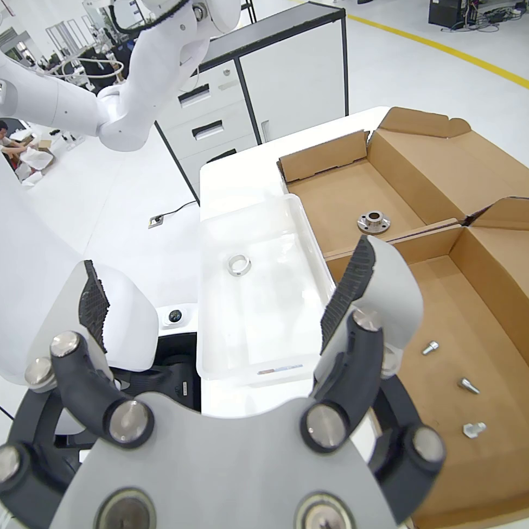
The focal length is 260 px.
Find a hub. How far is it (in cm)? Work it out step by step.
Location: (374, 222)
Edges: (358, 227), (388, 218)
Apparent span = sqrt((388 - 358)**2 + (227 - 218)**2) = 31 px
True span ~ 5.8 cm
Depth = focal length * true span / apparent span = 260 * 5.8 / 31 = 48.6 cm
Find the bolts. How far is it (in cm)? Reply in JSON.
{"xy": [467, 384], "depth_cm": 28.9}
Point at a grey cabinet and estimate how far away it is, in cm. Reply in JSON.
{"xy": [275, 73], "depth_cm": 89.6}
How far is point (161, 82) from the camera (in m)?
0.396
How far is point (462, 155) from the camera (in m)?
0.519
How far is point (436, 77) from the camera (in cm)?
206.1
